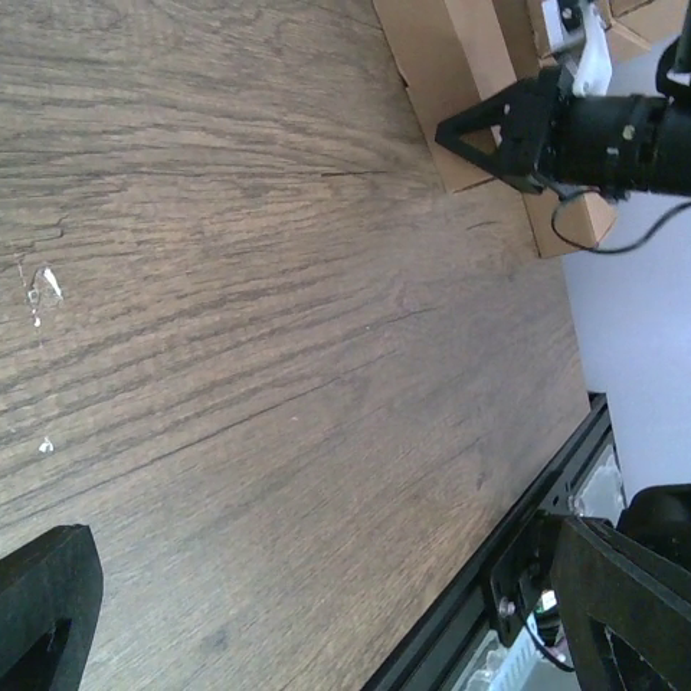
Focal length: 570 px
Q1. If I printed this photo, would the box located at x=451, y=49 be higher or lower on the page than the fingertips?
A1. higher

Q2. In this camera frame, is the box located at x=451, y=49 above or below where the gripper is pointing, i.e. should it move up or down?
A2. up

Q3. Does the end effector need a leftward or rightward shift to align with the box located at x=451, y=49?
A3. right

